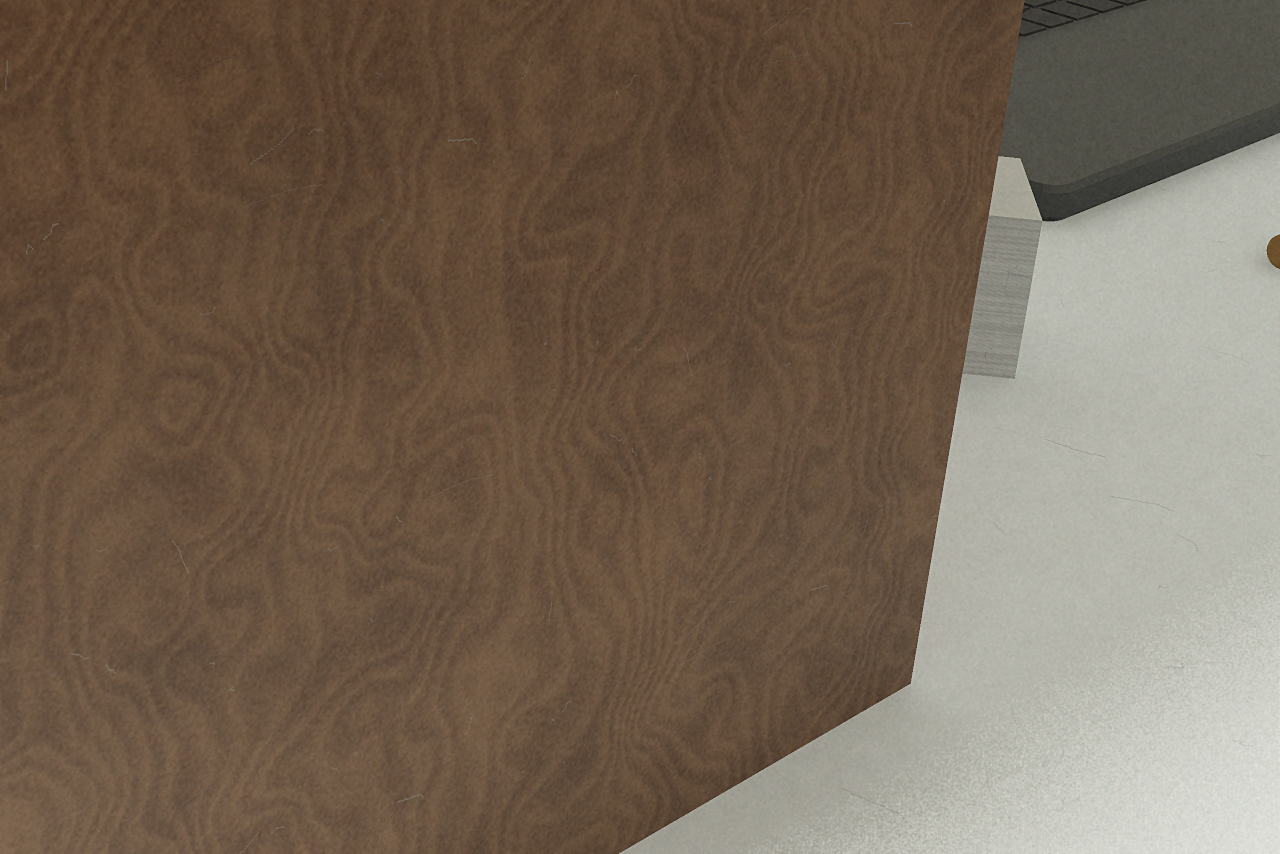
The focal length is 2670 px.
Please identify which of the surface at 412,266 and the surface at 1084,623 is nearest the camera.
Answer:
The surface at 412,266 is nearer the lens.
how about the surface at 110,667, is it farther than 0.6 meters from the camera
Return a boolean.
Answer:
false
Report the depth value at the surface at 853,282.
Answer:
Maybe 0.482 meters.
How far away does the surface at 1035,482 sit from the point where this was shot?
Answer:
I'd say 0.652 meters.
